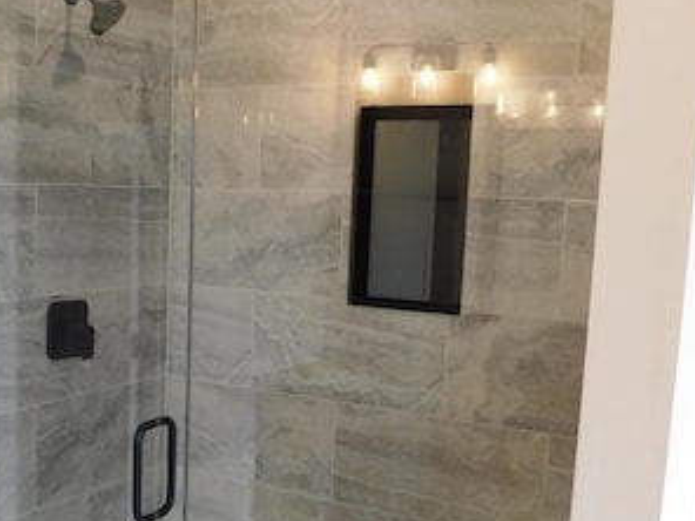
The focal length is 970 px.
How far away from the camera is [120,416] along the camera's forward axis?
2814mm

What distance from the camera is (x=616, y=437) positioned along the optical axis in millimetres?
1401

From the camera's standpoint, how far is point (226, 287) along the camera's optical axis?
10.1 ft

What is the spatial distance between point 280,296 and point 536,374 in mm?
802

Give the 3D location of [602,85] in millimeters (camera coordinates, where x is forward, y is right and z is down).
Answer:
(2562, 612, -422)

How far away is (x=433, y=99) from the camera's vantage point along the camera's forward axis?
2.77m

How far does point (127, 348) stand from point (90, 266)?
302 mm

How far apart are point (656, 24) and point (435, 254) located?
57.1 inches

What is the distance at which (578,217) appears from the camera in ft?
8.50

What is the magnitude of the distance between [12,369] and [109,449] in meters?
0.41

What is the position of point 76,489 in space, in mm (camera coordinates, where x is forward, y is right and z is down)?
(2702, -782, 663)

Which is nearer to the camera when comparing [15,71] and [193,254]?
[15,71]

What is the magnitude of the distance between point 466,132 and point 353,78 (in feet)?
1.23

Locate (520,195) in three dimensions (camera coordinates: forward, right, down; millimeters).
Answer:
(2656, 439, -163)

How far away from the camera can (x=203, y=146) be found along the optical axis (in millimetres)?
3062

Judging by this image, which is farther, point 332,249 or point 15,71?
point 332,249

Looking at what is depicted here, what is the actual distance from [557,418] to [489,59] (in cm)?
96

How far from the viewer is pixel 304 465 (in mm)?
3013

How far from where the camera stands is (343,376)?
2939 millimetres

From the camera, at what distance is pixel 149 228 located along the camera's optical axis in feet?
9.52
